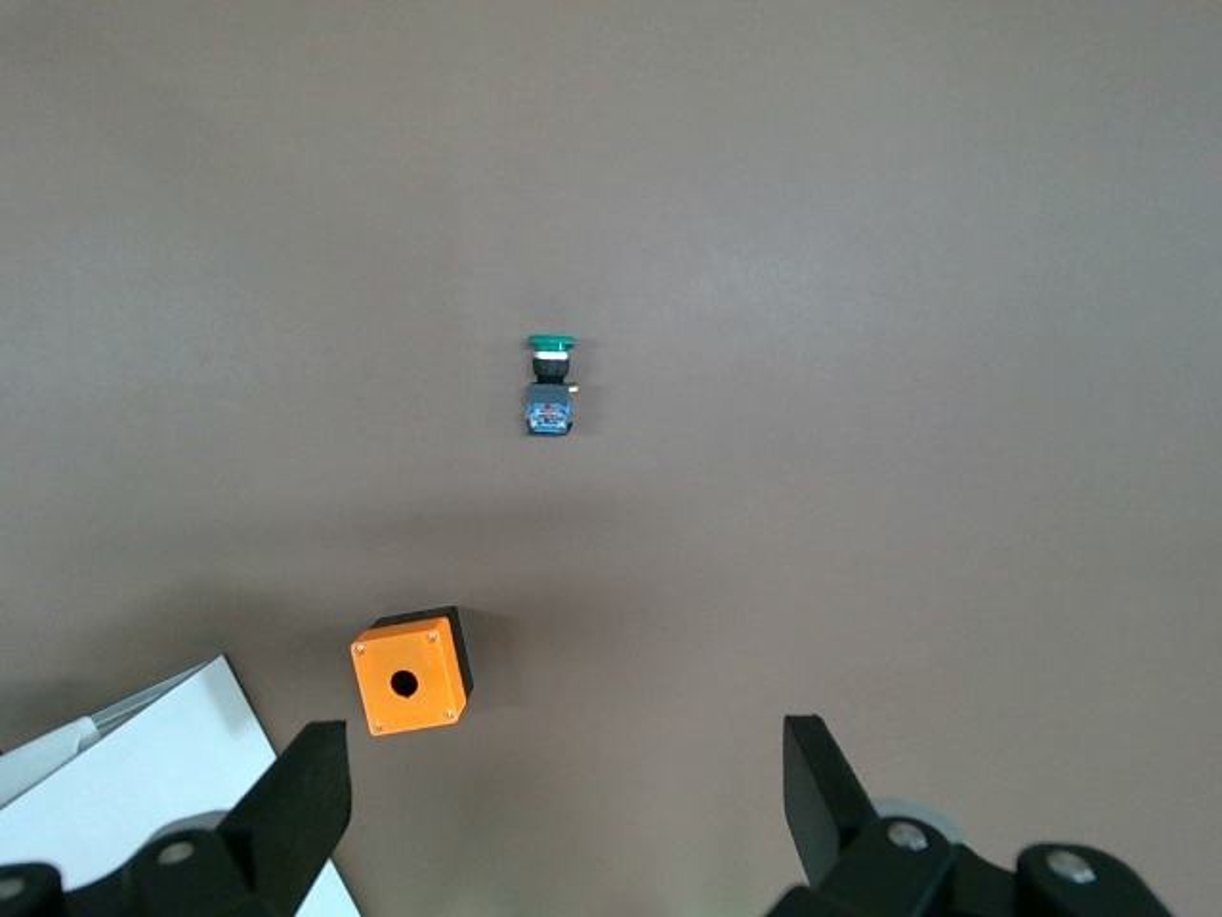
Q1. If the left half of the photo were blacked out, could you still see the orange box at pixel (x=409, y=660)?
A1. no

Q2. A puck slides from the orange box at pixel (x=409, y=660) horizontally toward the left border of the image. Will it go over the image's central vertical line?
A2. no

